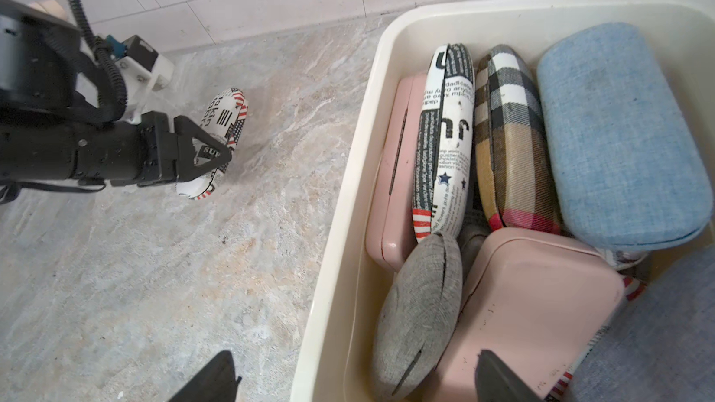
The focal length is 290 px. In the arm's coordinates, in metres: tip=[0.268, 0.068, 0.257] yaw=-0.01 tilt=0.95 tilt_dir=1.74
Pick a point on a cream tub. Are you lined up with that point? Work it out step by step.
Cream tub: pixel (344, 201)
Going straight down, the gripper lands at: (391, 359)
Offset right in the image ≈ -0.026 m
Offset up in the image ≈ 0.093 m
Image right, in the arm's axes = (cos(yaw), sin(yaw)) = (cos(-0.01), sin(-0.01)) = (1.000, -0.010)
Image up, in the arm's axes = (-sin(yaw), cos(yaw)) = (0.010, 1.000)
Move = offset right · image right + offset up · image up = -0.026 · (1.000, -0.010) + 0.093 · (0.010, 1.000) = (-0.025, 0.093) m
Goal = tip + move = (0.268, 0.068) + (-0.025, 0.093) = (0.243, 0.161) m
Length of the move = √((-0.025)² + 0.093²) = 0.096 m
Lined up (within 0.02 m)? 0.096 ≥ 0.02, so no
